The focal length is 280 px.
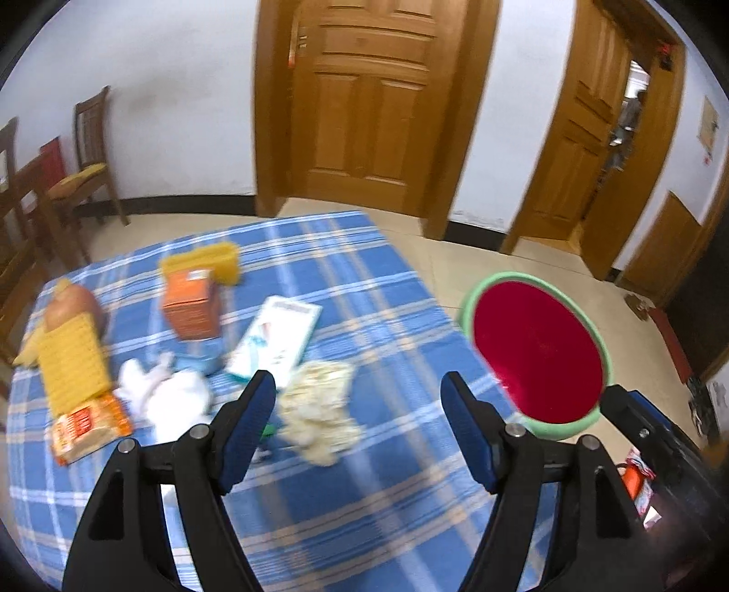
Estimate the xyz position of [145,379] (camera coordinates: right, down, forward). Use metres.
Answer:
(-0.156, 0.056, 0.153)

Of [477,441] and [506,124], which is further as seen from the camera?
[506,124]

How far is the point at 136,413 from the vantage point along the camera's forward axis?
142 millimetres

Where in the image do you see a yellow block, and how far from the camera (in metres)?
(214, 264), 0.236 metres

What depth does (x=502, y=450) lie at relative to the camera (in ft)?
0.214

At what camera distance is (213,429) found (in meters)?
0.071

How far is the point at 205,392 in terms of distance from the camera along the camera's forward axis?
7.04 inches

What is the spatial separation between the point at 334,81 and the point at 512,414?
1.469 meters

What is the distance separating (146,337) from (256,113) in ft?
3.862

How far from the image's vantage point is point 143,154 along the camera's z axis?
1053 mm

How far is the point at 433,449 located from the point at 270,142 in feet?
4.352

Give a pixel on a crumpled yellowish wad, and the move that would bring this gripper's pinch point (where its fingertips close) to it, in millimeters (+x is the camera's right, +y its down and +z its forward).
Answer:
(321, 403), offset (-24, 28, 33)

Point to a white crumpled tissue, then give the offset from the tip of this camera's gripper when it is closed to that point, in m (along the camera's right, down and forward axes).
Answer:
[169,396], offset (-0.137, 0.033, 0.027)

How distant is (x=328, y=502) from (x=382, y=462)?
0.049 m

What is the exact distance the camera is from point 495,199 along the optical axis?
121.6 centimetres

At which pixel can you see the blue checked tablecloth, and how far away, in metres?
[365,296], 0.292 metres

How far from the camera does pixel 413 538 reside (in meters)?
0.137

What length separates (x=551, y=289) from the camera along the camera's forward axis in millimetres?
365

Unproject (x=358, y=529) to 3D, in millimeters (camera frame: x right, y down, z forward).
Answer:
(-2, 151, 140)

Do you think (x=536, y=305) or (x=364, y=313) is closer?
(x=364, y=313)

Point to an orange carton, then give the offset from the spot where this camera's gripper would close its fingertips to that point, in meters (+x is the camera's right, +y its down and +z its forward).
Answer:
[192,308], offset (-0.138, -0.029, 0.068)

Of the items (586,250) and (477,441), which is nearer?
(477,441)
